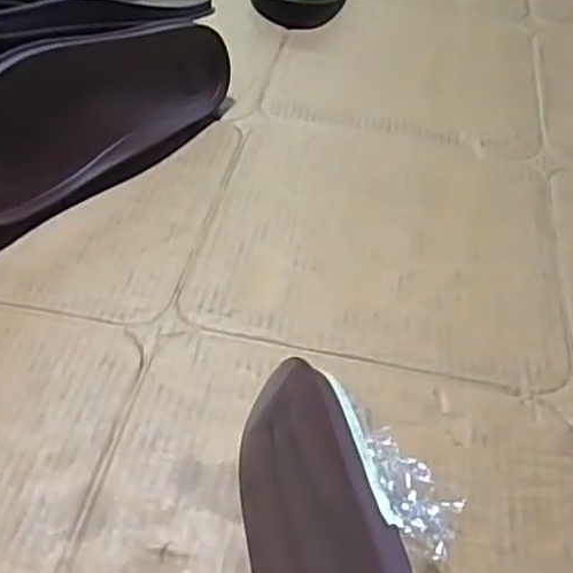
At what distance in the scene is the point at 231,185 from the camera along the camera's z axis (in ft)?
1.703

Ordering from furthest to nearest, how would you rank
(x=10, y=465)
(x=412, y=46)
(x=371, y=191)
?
(x=412, y=46)
(x=371, y=191)
(x=10, y=465)

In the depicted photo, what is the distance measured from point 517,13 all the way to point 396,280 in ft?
1.437

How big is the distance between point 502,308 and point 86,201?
11.34 inches

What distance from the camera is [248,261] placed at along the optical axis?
1.515 ft

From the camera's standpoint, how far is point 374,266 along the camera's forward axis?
1.537 feet

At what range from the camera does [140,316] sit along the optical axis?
420 mm

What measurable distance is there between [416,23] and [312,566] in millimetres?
597

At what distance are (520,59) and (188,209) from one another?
0.385 m

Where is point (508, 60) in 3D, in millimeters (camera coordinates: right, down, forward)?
(212, -216, 676)

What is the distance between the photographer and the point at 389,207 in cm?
51.5

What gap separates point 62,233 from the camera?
46.7cm

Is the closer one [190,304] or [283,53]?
[190,304]

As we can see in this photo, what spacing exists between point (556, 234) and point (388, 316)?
0.156 m

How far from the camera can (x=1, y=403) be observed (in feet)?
1.227

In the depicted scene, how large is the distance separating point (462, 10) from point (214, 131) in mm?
341

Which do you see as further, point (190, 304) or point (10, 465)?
point (190, 304)

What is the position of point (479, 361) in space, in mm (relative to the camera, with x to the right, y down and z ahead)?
(112, 43, 413)

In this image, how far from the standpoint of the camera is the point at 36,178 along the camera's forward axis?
0.461 m

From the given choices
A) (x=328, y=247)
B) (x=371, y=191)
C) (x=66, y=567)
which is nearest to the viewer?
(x=66, y=567)

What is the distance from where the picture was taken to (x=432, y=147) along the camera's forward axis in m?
0.572

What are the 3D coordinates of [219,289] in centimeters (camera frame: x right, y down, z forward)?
(-4.2, 0.2, 43.8)

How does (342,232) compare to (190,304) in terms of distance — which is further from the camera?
(342,232)
